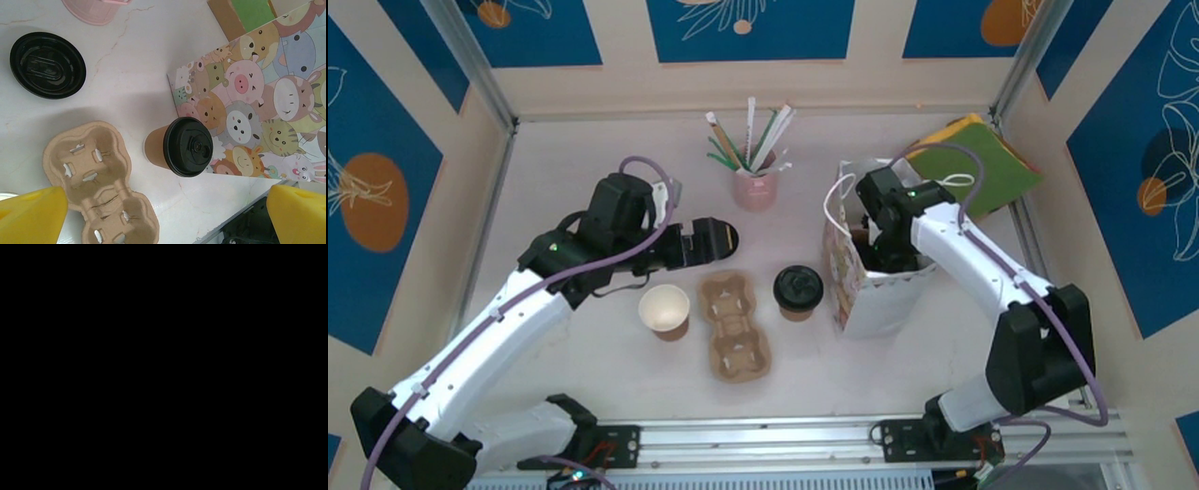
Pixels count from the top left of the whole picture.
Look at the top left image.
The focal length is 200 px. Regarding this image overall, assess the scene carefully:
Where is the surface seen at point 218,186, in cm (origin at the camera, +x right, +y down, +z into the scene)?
(12.6, 14.8, 45.2)

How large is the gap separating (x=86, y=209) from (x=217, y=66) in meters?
0.269

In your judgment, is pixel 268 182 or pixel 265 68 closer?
pixel 265 68

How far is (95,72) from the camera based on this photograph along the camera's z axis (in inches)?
12.65

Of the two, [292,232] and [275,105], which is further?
[275,105]

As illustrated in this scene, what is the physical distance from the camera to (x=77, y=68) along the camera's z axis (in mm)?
291

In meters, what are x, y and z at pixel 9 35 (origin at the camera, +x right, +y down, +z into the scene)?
(-0.202, -0.113, 0.260)

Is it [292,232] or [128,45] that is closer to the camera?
[292,232]

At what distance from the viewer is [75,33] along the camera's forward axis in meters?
0.310

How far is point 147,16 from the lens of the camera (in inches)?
15.65

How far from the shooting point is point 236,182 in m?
0.492

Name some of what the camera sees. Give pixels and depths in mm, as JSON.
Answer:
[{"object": "loose black lid", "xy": [47, 64], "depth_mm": 274}]

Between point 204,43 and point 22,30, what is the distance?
0.374 m

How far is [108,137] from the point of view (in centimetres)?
28.3

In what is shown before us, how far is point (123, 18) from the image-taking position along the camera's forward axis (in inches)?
14.38

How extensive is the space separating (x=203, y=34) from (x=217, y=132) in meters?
0.279

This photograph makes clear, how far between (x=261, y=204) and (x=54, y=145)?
51.4 cm

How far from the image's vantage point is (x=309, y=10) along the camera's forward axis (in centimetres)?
20.2
